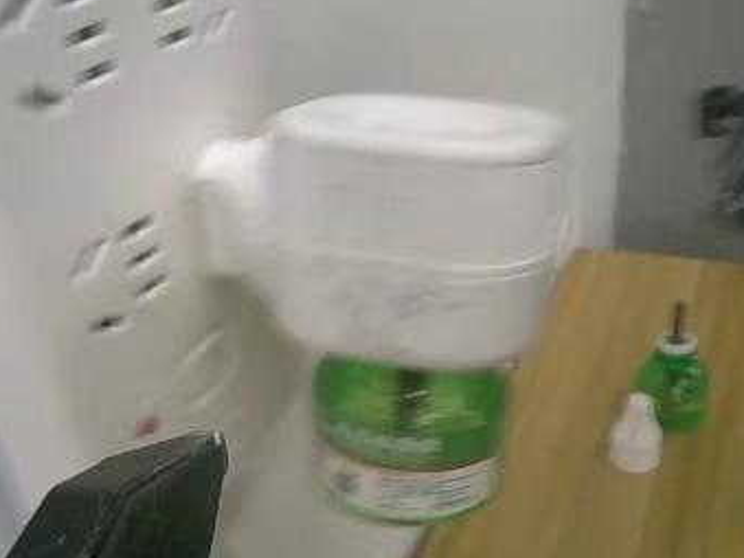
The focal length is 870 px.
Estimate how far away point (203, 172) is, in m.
0.196
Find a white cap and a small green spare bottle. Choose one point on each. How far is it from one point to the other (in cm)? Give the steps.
White cap: at (635, 438), depth ~ 46.0 cm
Small green spare bottle: at (674, 383), depth ~ 48.3 cm
Difference across the image ~ 4.0 cm
Depth difference = 48.3 - 46.0 = 2.3 cm
Straight-line distance = sqrt(difference across the image**2 + depth difference**2) = sqrt(4.0**2 + 2.3**2) = 4.6 cm
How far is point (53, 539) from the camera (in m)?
0.071
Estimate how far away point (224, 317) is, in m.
0.221
